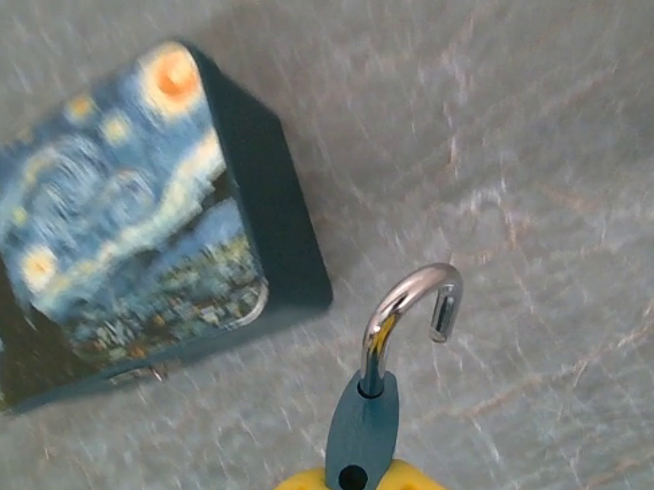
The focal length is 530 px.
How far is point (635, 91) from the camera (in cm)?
23.3
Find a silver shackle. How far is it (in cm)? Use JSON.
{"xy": [441, 277], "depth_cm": 9.1}
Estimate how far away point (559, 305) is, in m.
0.241
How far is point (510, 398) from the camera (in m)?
0.246
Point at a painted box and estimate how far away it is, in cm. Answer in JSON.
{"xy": [136, 232], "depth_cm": 22.8}
